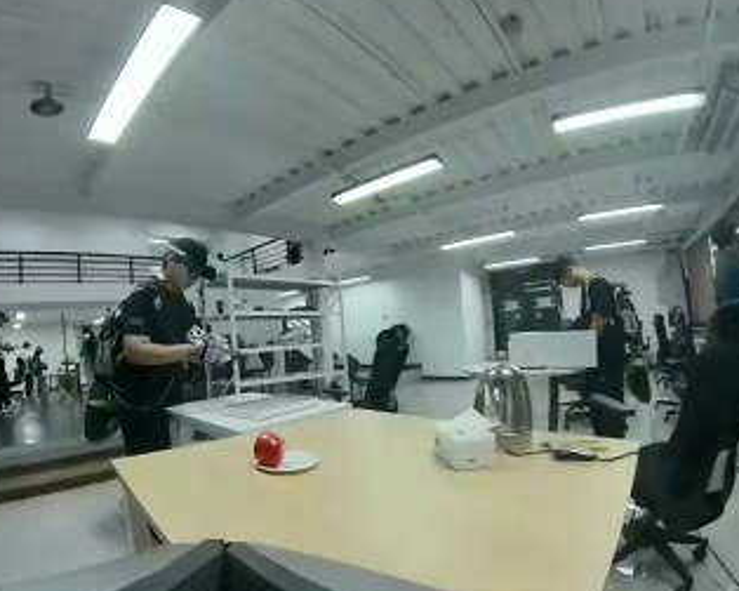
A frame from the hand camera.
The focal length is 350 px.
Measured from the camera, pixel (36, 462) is 1.90 m away.
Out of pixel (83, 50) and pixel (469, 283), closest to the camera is pixel (83, 50).
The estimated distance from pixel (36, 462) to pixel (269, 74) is 3.69 m.
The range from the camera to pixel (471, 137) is 3.69 m.
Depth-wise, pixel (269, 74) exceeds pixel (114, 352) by 0.97 m.
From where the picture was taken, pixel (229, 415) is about 1.30 m away.
